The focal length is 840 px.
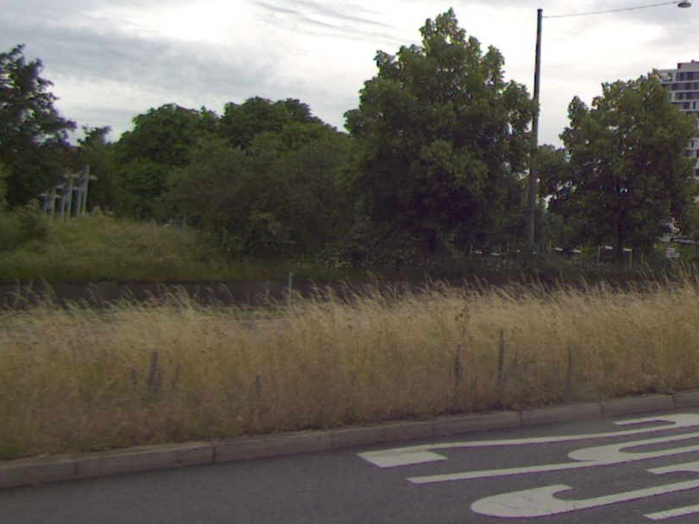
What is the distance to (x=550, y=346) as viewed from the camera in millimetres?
9996

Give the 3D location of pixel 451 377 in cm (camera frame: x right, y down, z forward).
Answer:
(108, 115, 877)

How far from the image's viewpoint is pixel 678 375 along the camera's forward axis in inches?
385

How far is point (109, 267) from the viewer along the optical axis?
29123 mm

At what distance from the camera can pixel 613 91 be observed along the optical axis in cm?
3903

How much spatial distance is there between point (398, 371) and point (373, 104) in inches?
955

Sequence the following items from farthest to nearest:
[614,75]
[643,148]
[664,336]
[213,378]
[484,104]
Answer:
[614,75], [643,148], [484,104], [664,336], [213,378]

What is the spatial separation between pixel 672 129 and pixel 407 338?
99.5 feet

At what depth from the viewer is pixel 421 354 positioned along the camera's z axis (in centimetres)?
943

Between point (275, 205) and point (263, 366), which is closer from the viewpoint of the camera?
point (263, 366)

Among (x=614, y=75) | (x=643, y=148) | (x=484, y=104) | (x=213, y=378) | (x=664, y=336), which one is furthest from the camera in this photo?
(x=614, y=75)

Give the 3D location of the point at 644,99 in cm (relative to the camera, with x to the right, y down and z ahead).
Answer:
(1377, -734, 3764)

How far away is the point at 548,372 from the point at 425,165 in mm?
22709

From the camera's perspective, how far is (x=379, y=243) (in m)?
35.7

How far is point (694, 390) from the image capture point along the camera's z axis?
930cm

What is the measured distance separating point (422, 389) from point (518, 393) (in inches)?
43.4

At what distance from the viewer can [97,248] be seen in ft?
99.1

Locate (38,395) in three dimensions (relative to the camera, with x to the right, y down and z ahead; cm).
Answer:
(-261, 110, 803)

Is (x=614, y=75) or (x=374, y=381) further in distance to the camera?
(x=614, y=75)

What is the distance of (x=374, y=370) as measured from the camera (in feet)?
28.9

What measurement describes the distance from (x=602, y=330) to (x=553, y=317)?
66cm

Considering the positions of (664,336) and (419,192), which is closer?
(664,336)

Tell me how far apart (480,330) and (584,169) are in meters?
29.7
